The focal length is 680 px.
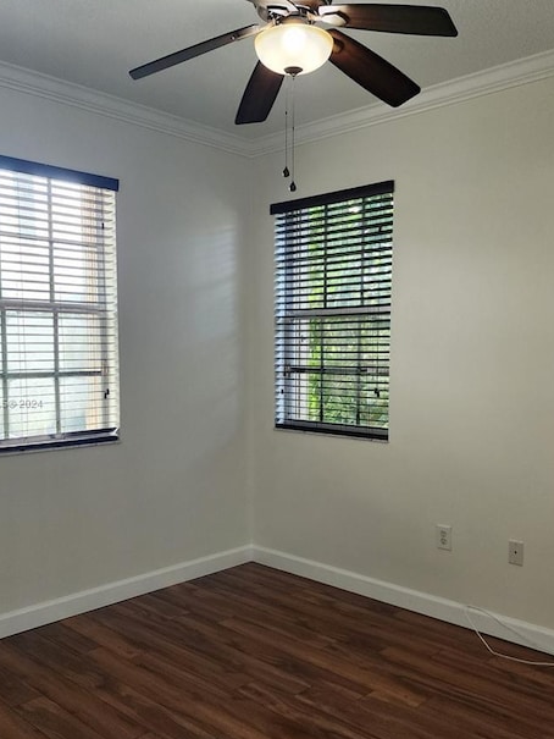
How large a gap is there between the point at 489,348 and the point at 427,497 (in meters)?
0.82

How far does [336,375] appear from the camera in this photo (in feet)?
12.7

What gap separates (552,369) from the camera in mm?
2997

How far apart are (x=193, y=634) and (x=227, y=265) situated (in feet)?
6.96

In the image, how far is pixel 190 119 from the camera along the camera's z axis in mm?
3813

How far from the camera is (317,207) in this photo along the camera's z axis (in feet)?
12.9

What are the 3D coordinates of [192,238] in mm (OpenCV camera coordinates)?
(-487, -745, 3941)

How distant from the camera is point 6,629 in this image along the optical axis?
3.13 m

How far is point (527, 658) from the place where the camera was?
9.66 feet

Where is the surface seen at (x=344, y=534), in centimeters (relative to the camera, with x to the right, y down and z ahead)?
(38, 93, 381)

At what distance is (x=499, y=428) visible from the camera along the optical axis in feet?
10.4

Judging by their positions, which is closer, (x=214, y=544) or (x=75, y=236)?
(x=75, y=236)

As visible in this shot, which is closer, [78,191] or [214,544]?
[78,191]

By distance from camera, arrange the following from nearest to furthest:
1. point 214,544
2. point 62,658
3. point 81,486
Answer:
point 62,658, point 81,486, point 214,544

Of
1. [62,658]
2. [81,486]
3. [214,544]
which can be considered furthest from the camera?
[214,544]

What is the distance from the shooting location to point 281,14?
2.00 m

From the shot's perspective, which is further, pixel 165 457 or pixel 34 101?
pixel 165 457

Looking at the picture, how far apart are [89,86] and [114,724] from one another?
2828mm

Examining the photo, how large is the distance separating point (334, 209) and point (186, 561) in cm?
219

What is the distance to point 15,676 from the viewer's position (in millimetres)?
2751

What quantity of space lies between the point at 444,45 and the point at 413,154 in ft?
2.16

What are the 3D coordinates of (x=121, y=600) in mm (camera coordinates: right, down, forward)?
(-835, 1239, 3587)

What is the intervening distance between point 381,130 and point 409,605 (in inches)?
97.5
